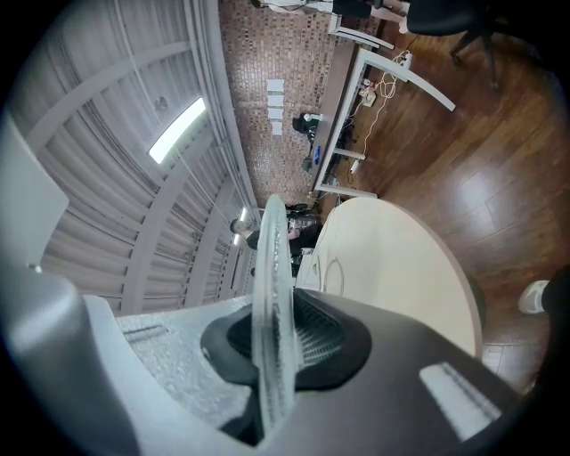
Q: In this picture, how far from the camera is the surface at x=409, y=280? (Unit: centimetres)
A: approx. 14.5 cm
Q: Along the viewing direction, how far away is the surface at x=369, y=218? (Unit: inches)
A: approx. 11.1 in
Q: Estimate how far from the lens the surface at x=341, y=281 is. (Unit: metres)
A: approx. 0.365 m
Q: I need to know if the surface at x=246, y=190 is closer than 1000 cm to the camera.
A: yes
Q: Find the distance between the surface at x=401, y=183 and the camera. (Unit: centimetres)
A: approx. 90.8 cm
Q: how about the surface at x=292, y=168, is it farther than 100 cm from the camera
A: yes
